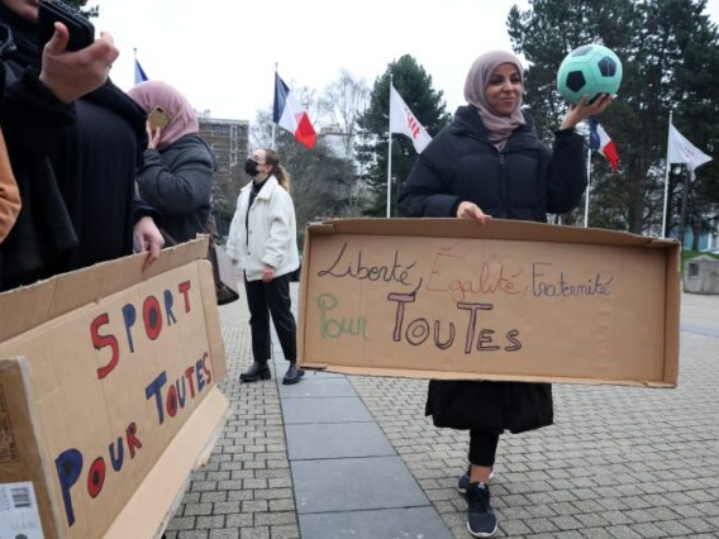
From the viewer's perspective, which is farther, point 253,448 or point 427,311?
point 253,448

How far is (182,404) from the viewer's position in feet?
6.78

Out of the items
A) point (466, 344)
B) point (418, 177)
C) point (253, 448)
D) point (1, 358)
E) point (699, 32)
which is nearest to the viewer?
point (1, 358)

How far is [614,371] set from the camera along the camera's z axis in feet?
7.59

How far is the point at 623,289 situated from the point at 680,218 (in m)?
39.0

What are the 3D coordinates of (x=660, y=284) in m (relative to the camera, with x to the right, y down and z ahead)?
(1.16, 0.06, 2.32)

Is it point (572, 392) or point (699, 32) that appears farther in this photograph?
point (699, 32)

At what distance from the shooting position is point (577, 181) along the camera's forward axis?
2645mm

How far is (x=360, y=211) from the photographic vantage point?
156ft

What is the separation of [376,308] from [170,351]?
792 mm

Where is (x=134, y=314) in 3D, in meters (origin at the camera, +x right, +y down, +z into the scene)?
(-0.65, 0.13, 1.75)

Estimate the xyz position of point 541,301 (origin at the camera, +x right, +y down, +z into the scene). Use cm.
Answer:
(71, 13, 235)

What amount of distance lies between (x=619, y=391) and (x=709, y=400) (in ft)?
2.26

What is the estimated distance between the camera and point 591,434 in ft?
13.3

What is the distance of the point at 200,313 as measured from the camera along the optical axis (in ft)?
7.70

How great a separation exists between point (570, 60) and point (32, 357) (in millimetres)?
2447

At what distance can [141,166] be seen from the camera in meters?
2.25

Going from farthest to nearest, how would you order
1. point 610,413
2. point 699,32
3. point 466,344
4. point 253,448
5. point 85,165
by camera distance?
point 699,32 > point 610,413 > point 253,448 > point 466,344 > point 85,165

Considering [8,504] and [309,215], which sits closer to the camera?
[8,504]

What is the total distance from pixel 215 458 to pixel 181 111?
1941 millimetres

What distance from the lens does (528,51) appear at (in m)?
36.9

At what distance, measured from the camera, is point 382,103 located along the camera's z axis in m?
42.2

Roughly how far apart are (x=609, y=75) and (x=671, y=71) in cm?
3893
